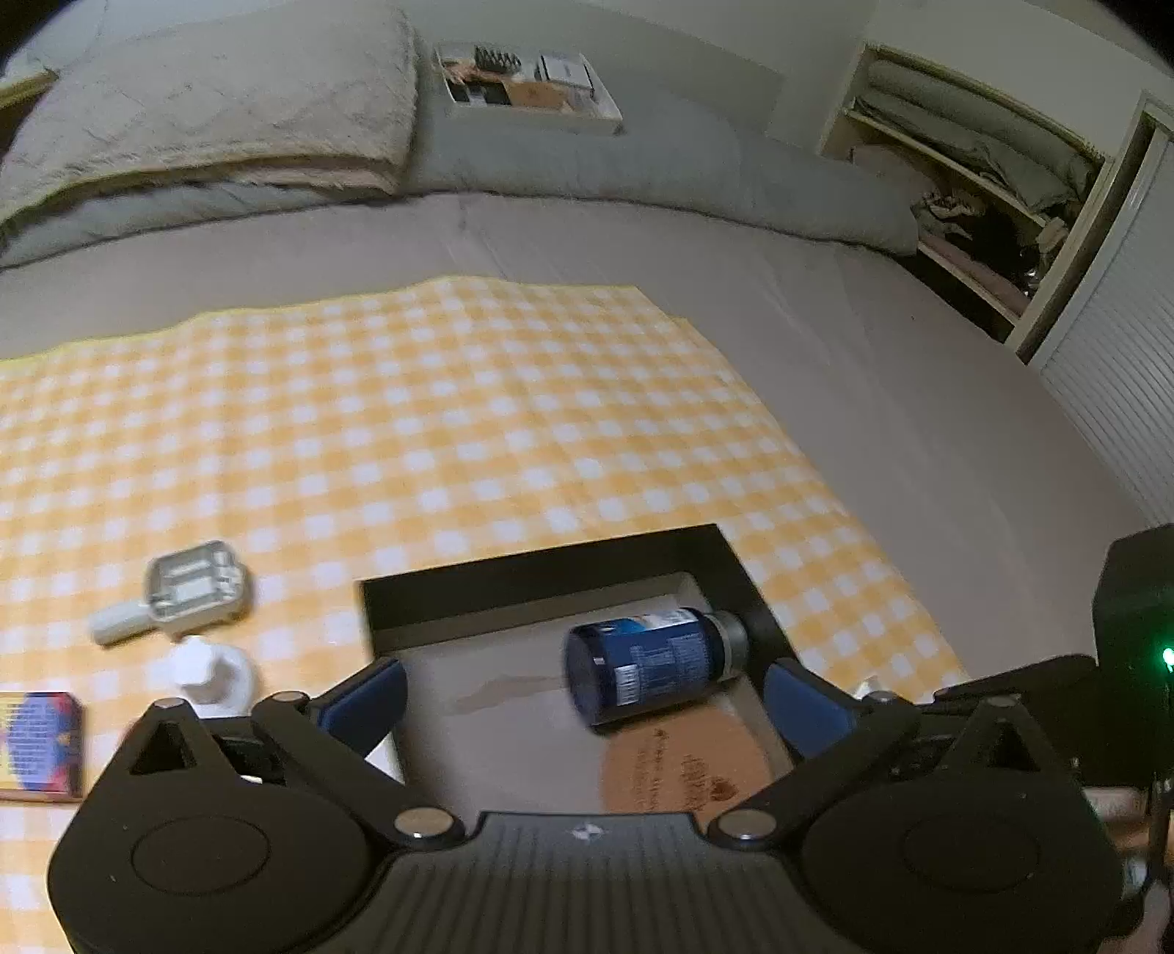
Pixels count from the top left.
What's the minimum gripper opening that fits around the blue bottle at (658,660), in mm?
52mm
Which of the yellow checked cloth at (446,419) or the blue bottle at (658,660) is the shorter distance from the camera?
the blue bottle
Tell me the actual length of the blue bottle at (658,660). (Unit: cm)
10.8cm
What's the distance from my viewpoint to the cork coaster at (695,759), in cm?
29.3cm
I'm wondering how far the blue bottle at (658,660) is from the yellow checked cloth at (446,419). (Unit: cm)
27.1cm
